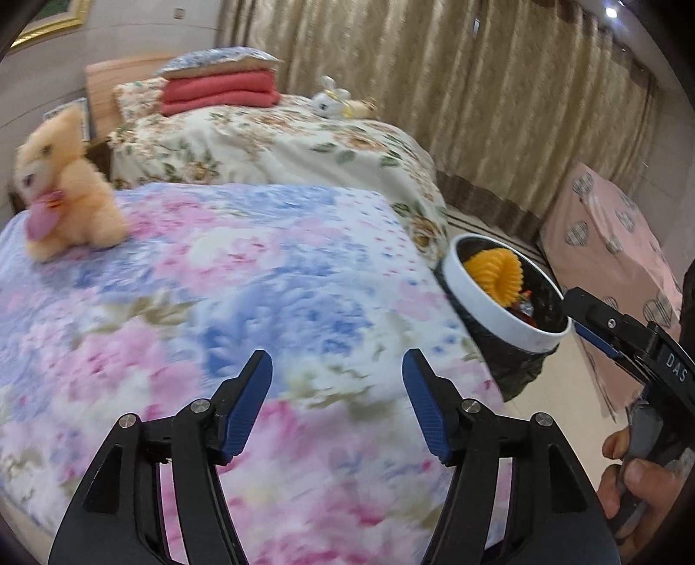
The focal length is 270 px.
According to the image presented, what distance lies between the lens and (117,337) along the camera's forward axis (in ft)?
0.58

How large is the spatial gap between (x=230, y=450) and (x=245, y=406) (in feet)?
0.06

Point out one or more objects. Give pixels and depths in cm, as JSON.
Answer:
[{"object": "bin", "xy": [491, 300], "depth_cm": 23.6}]

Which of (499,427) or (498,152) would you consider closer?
(499,427)

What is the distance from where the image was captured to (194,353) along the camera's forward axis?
0.19 m

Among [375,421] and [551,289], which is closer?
[375,421]

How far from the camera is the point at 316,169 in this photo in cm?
75.4

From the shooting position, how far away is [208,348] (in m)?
0.19

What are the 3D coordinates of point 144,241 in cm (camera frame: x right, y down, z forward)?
(-24.1, -5.6, 27.5)

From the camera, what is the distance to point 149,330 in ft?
0.63

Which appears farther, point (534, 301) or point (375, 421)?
point (534, 301)

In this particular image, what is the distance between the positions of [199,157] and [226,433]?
101.3 cm

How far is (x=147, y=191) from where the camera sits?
367mm

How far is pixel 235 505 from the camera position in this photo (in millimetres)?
112

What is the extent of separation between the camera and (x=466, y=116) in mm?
1350

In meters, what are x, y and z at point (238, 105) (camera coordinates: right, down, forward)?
(-0.428, -0.800, 0.942)

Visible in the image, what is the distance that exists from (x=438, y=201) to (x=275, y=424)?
0.79m

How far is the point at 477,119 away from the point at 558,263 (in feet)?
3.60
